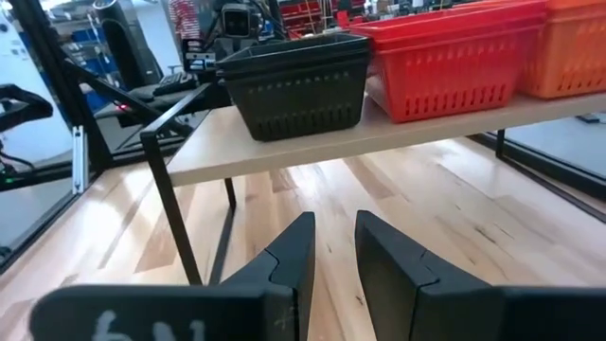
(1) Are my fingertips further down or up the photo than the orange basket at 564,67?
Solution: Down.
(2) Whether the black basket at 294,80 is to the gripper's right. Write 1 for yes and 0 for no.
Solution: 0
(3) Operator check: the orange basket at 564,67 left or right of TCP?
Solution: Right.
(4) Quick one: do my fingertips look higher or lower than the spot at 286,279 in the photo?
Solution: Higher.
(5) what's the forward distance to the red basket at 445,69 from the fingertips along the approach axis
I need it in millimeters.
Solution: 143 mm.
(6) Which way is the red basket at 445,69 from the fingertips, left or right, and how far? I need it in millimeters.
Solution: Right by 95 mm.
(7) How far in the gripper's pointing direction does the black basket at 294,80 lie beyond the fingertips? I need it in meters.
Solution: 0.135 m.
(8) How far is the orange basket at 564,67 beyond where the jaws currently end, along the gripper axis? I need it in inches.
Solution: 6.0 in.
